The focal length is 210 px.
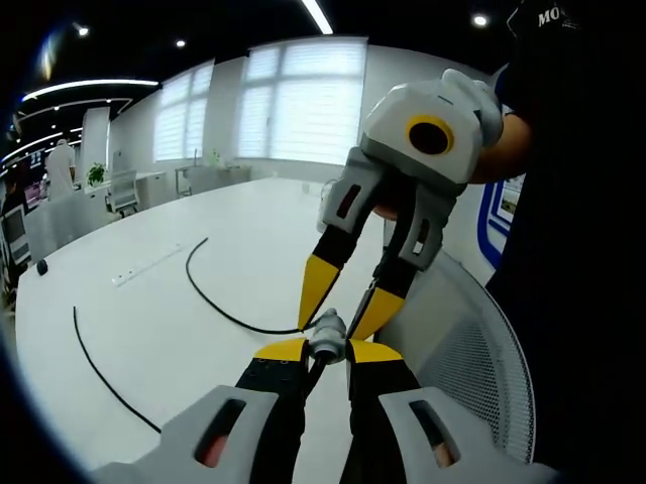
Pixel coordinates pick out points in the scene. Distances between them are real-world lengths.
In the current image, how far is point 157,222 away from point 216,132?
2937 mm

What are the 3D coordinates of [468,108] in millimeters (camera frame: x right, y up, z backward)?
(84, 80, -85)

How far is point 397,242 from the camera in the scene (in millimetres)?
143

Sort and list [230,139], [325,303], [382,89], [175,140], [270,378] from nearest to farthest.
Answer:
1. [270,378]
2. [325,303]
3. [382,89]
4. [230,139]
5. [175,140]

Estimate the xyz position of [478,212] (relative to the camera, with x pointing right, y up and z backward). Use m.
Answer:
(1.783, 0.382, -2.016)

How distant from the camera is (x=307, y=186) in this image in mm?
1693

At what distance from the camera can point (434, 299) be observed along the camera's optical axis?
319 mm

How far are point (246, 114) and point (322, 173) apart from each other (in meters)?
1.54

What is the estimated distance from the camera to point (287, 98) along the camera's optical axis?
2.39 m

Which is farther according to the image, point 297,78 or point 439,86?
point 297,78

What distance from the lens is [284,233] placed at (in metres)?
0.76

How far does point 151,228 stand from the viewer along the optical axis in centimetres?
67.0

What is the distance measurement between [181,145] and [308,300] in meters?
4.56

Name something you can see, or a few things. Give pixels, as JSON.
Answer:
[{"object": "small grey plastic cable gland", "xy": [327, 336]}]

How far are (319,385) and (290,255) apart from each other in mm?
406

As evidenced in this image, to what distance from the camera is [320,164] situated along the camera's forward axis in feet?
8.54

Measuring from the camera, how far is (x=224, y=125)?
2.77m

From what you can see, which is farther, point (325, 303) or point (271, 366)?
point (325, 303)
